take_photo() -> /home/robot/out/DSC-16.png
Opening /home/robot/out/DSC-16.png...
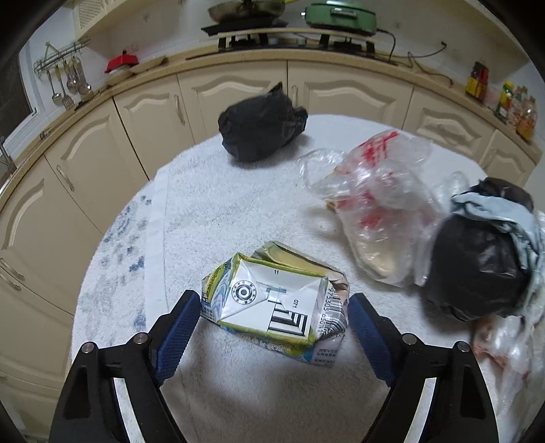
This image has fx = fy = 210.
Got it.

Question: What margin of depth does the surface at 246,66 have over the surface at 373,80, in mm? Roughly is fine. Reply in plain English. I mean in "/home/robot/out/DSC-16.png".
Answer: The depth of the surface at 246,66 minus the depth of the surface at 373,80 comes out to 92 millimetres.

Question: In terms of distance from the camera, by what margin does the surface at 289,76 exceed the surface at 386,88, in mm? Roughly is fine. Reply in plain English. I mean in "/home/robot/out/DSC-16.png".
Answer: How much farther the surface at 289,76 is than the surface at 386,88 from the camera: 90 millimetres.

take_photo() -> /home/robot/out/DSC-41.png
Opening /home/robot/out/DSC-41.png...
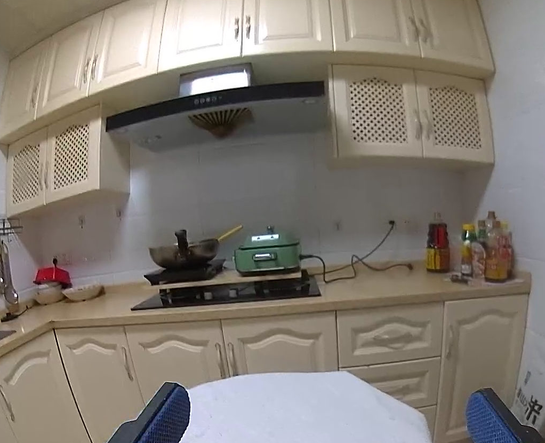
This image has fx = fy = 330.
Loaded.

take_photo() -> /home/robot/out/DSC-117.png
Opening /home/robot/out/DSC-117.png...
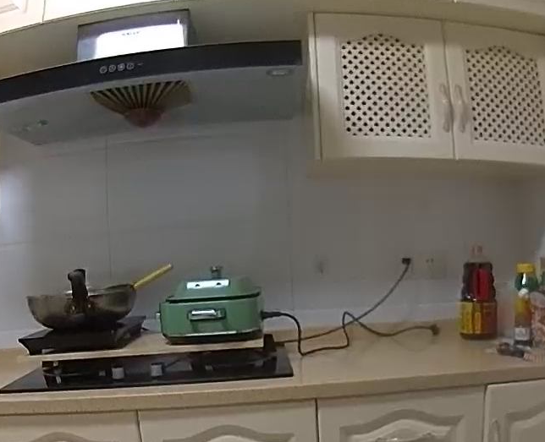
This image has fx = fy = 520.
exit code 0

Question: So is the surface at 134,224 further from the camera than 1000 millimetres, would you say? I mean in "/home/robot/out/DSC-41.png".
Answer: yes

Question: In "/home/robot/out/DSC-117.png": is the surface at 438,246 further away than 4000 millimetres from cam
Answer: no

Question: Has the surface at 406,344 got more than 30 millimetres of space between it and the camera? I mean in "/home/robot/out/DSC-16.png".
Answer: yes

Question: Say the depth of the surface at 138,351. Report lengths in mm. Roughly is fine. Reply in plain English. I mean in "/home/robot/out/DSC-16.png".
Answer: The surface at 138,351 is at a depth of 61 millimetres.

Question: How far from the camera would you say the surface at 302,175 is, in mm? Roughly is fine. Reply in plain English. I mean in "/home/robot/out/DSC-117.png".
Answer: The camera depth at the surface at 302,175 is 1615 millimetres.

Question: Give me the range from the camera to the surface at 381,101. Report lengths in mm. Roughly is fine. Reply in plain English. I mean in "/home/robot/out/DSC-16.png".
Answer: The distance between the lens and the surface at 381,101 is 525 millimetres.

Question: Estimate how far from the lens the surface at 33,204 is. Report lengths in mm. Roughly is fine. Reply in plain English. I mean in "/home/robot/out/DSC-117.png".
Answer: Relative to the camera, the surface at 33,204 sits at a depth of 1569 millimetres.

